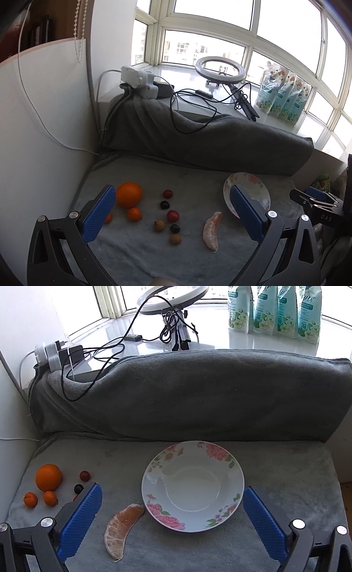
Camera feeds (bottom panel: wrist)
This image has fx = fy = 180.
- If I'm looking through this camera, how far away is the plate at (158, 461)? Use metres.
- Approximately 0.344 m
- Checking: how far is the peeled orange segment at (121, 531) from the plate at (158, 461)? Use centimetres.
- Approximately 15.3 cm
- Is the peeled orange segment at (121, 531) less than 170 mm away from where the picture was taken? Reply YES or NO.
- NO
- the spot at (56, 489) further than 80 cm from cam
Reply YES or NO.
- NO
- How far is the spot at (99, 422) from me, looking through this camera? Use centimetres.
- Approximately 41.0 cm
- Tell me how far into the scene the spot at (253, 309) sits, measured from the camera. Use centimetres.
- Approximately 33.8 cm
